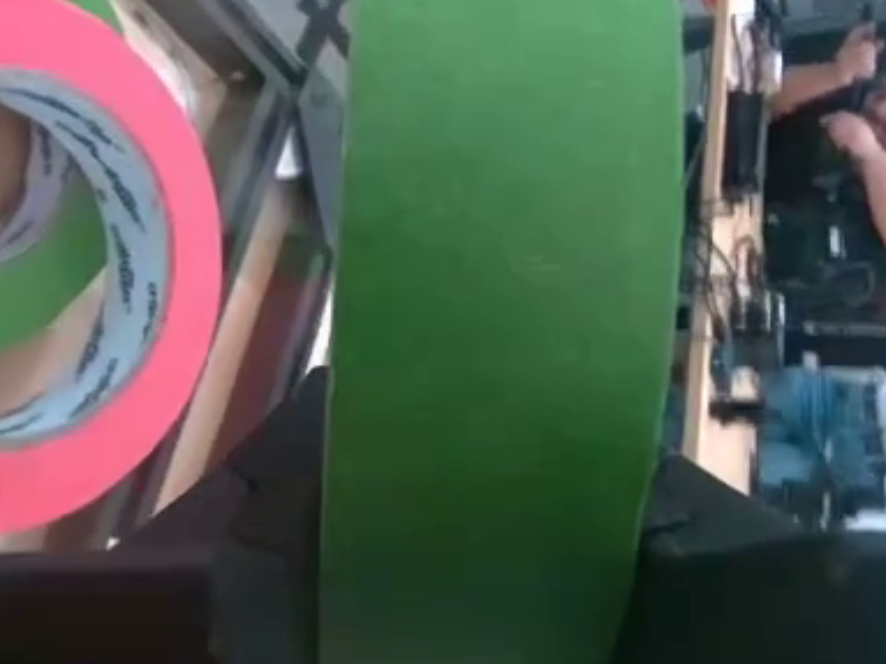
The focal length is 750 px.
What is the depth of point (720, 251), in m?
1.572
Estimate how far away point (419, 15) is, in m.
0.061
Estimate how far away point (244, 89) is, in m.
0.290
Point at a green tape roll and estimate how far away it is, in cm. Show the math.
Pixel: (512, 151)
Opposite edges: (341, 254), (674, 276)
Apparent span = sqrt((674 - 341)**2 + (276 - 254)**2) = 334 px
Real span ~ 2.6 cm
Depth = focal length * real span / apparent span = 750 * 2.6 / 334 = 5.8 cm
